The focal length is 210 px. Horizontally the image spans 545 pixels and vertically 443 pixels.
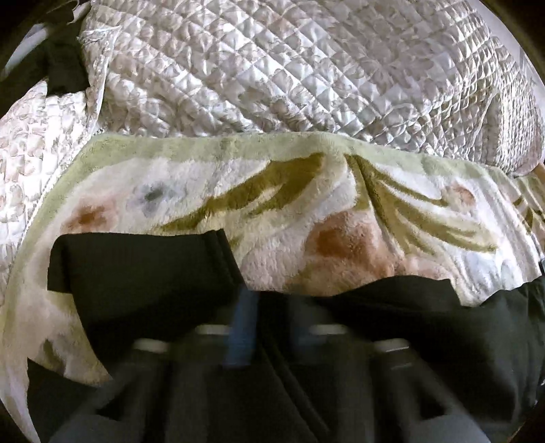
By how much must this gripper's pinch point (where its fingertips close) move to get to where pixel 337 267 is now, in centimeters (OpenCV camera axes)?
(4.5, -1.3, 0.1)

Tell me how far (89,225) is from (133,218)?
0.170ft

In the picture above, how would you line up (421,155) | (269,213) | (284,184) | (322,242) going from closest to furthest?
(322,242) < (269,213) < (284,184) < (421,155)

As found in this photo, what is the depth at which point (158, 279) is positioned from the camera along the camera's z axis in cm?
12.9

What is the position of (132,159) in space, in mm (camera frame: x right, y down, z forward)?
(-175, -96, 215)

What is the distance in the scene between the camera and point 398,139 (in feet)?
0.983

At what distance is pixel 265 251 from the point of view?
0.149 metres

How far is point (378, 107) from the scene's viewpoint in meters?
0.259

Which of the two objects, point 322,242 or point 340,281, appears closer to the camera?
point 340,281

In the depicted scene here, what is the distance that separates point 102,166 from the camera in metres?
0.197

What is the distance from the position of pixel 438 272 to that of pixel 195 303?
197 millimetres

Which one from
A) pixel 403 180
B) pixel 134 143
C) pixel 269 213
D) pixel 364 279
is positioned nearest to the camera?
pixel 364 279

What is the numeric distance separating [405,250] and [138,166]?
296 millimetres

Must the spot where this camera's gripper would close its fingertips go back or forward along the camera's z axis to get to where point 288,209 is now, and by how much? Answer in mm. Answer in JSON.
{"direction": "forward", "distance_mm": 45}

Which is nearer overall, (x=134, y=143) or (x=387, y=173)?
(x=387, y=173)

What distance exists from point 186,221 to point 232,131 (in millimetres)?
186

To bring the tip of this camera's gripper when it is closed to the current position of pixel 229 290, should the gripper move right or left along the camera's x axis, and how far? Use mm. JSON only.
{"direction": "left", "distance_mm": 25}

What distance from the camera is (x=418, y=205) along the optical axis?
0.191m

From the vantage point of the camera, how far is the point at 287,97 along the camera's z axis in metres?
0.256

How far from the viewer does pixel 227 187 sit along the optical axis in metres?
0.191

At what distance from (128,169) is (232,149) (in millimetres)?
132

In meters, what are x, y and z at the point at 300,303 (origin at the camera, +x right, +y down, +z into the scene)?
(0.015, 0.033, 0.094)

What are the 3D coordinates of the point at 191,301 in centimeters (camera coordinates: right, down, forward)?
(-4.9, 4.3, 12.2)

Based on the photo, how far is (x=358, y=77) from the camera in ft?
0.770

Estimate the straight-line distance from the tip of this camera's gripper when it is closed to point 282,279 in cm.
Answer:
1.1

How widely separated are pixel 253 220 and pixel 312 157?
0.112 m

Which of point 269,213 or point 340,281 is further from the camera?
point 269,213
